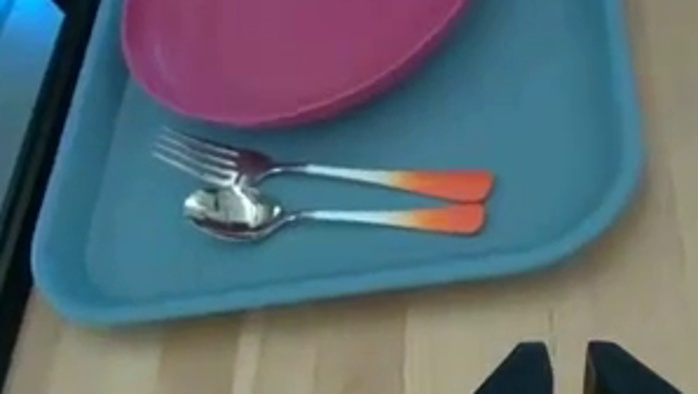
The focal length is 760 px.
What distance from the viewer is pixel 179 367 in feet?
1.387

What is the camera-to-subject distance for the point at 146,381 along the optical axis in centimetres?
42.6

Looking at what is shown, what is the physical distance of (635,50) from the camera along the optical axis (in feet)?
1.363

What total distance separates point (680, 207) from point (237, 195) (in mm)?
240

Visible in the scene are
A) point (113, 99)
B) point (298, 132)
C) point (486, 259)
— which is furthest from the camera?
point (113, 99)

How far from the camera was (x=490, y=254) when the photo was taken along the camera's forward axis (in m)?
0.367

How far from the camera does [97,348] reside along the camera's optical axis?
0.449 metres

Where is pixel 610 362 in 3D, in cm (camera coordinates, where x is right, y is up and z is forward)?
(3.3, -2.1, 9.1)

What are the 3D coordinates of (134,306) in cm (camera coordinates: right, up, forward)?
(-11.2, -5.9, 43.4)

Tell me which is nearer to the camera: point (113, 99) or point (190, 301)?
point (190, 301)

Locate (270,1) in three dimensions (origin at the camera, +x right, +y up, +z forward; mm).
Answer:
(-49, 132, 540)

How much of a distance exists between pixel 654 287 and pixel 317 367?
0.569 ft

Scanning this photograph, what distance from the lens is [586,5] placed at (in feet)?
1.444

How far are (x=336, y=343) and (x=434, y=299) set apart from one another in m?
0.056

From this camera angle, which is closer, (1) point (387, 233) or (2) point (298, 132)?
(1) point (387, 233)

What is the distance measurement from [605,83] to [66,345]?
1.098 ft

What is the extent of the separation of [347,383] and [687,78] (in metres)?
0.243

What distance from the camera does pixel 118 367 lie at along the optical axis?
0.437m

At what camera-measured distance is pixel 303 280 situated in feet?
1.321

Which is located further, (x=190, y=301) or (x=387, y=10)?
(x=387, y=10)

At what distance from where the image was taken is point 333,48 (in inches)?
19.57

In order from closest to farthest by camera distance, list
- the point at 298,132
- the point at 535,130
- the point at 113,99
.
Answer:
the point at 535,130 → the point at 298,132 → the point at 113,99

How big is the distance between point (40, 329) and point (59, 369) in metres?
0.033
